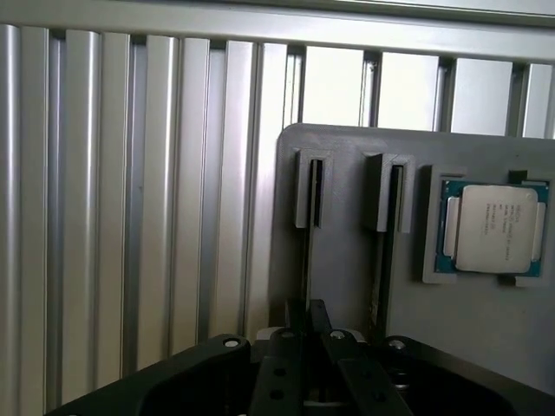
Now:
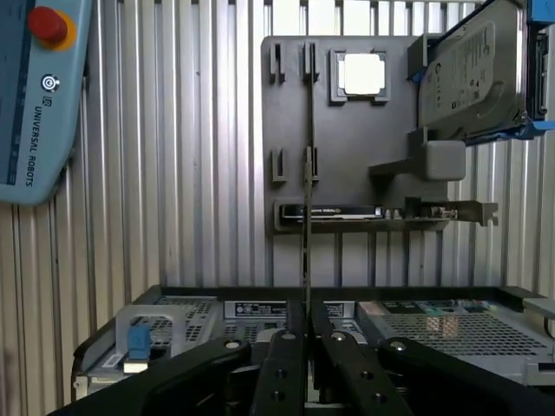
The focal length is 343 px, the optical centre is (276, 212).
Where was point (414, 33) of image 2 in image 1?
out of view
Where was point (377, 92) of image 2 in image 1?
[525, 269]
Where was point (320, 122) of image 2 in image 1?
[390, 315]
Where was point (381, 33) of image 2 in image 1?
[529, 129]
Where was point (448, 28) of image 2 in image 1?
out of view
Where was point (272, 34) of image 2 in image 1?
[303, 117]
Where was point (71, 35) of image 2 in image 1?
out of view
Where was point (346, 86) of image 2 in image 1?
[459, 254]
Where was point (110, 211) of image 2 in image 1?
out of view
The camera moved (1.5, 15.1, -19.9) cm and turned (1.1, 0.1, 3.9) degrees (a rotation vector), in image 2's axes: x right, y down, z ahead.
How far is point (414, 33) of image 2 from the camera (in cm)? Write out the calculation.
Match in image 1: out of view, so can't triangulate
Depth ≈ 38.2 cm
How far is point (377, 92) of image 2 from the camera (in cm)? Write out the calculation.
Match in image 1: (525, 269)
Lens distortion: small
With the camera's turn undone = (525, 269) rotated by (-1.1, -0.1, -3.9) degrees = (528, 259)
Shift in y = 259 - 92 = 167 px
Pixels from centre = 259 - 212 = 47 px
Depth = (focal length · move down - pixels from centre · move ahead) / shift = (343 · 15.1 - 47 · (-19.9)) / 167 = (5179.3 - (-935.3)) / 167 = 6114.6 / 167 = 36.6 cm
